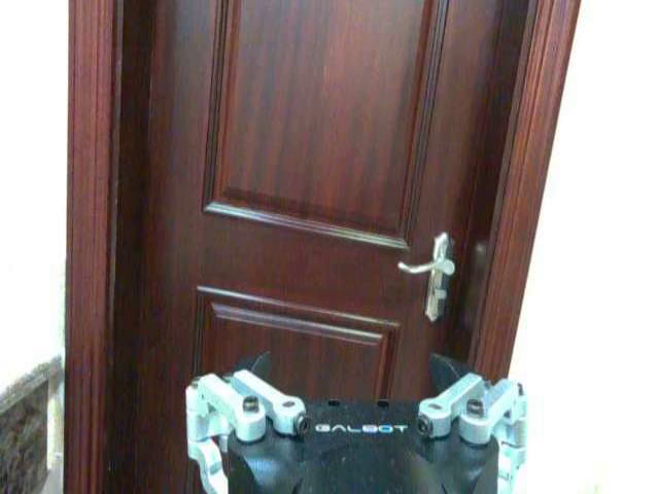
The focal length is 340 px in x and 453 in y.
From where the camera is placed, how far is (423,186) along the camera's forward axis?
671 millimetres

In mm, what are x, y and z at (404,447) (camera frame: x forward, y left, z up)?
(114, -24, -51)

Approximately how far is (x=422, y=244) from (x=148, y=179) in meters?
0.55

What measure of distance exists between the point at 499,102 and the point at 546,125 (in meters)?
0.09

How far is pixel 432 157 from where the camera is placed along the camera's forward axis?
66.4 centimetres

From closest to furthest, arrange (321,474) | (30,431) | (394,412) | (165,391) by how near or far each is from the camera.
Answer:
(321,474) → (394,412) → (30,431) → (165,391)

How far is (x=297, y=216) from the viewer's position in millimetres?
672

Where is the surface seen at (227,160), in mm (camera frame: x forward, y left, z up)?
(654, 210, 134)

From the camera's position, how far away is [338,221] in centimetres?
67.6

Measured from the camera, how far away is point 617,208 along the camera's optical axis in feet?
1.95

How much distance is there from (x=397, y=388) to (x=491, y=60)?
0.54 m

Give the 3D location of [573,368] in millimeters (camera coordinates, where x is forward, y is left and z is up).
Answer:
(631, -455, -168)

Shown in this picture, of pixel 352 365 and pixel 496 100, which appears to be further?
pixel 352 365

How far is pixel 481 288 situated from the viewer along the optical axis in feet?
2.00

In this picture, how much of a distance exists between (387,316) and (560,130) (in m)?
0.40

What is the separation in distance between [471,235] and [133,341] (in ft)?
2.26

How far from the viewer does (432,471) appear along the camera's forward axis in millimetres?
104

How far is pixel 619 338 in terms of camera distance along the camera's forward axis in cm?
62.6

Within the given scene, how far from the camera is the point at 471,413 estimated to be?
0.12 metres

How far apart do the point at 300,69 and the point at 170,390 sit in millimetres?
565

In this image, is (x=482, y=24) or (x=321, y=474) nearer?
(x=321, y=474)

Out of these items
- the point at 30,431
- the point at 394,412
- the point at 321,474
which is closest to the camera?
the point at 321,474
